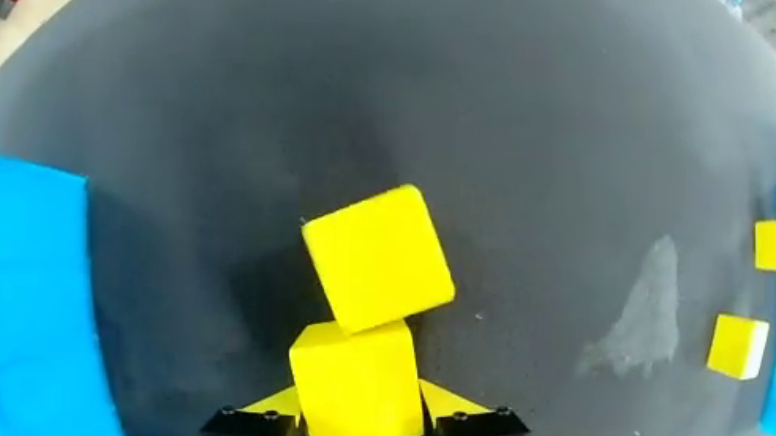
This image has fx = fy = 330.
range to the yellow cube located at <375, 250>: 77 millimeters
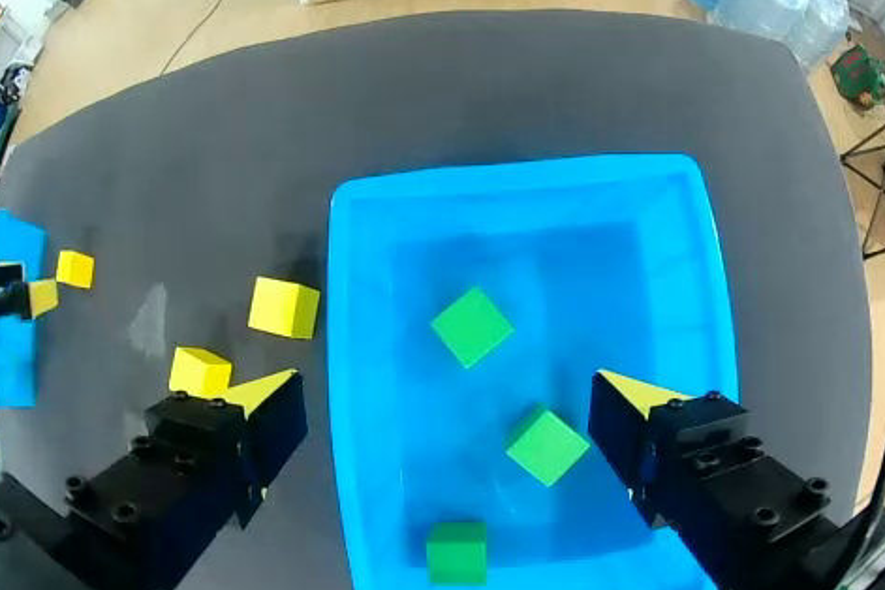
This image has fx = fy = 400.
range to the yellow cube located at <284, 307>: 202 millimeters
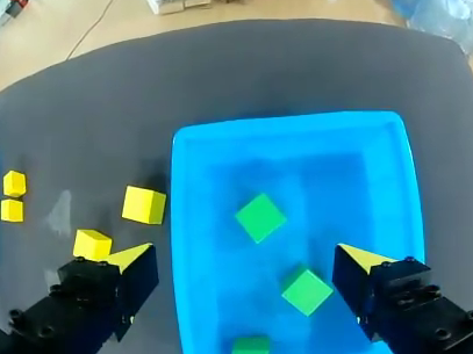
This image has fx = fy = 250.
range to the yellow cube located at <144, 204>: 201 millimeters
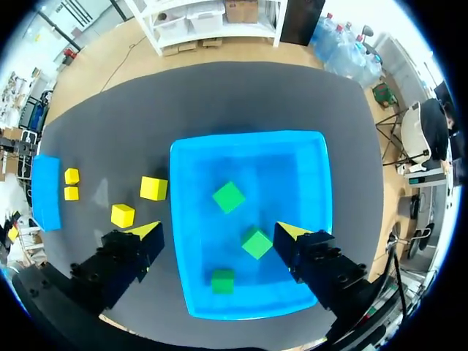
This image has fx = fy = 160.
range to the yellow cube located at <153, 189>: 196 millimeters
